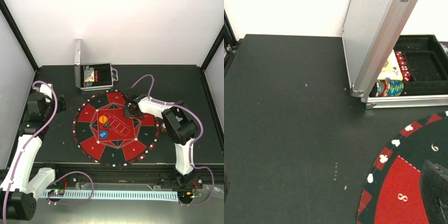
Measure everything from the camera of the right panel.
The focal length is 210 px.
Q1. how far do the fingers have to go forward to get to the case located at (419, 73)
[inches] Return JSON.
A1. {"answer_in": 15.1}

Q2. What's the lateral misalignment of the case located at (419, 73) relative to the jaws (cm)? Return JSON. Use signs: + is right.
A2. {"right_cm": 20.9}

